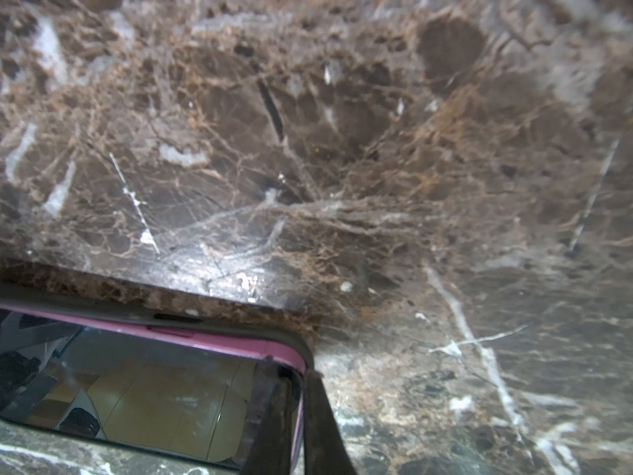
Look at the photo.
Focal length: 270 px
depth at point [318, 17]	2.7in.
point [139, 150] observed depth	3.2in.
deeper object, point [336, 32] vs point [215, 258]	Point [215, 258].
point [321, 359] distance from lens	4.2in.
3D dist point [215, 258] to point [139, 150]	1.6in.
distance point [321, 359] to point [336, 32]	4.1in.
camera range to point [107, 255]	3.7in.
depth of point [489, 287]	3.7in.
